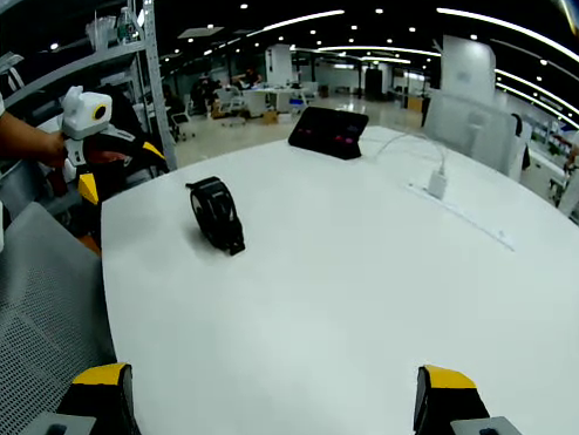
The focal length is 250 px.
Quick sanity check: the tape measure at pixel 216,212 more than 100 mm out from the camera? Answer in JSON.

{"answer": true}

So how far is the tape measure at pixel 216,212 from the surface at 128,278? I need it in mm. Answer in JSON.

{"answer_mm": 163}

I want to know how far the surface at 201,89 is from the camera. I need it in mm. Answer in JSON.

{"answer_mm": 4792}

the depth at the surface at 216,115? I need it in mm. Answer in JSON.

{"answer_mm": 4614}

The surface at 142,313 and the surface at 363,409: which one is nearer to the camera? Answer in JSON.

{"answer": "surface at 363,409"}

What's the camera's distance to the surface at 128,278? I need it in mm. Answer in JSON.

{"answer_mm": 293}

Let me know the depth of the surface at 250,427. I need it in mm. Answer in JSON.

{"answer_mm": 139}

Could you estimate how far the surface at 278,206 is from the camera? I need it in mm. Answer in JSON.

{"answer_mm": 423}

